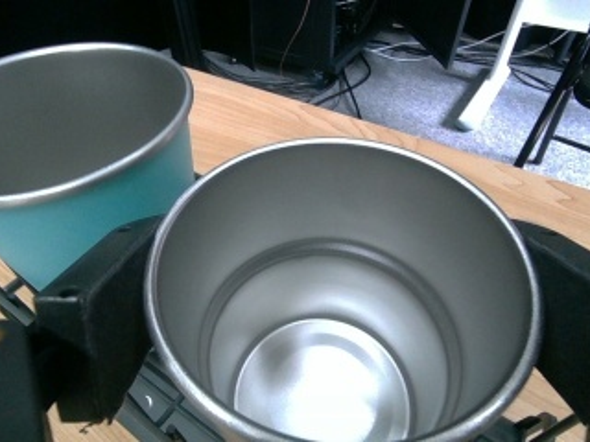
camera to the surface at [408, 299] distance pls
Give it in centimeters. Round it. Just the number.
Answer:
12
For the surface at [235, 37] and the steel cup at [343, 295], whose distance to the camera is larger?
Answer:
surface at [235, 37]
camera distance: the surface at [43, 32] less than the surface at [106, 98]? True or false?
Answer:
False
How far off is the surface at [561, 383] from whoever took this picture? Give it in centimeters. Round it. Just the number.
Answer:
7
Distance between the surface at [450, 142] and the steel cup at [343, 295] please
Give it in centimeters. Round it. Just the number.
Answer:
139
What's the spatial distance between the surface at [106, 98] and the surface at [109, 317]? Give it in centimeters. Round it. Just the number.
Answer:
12
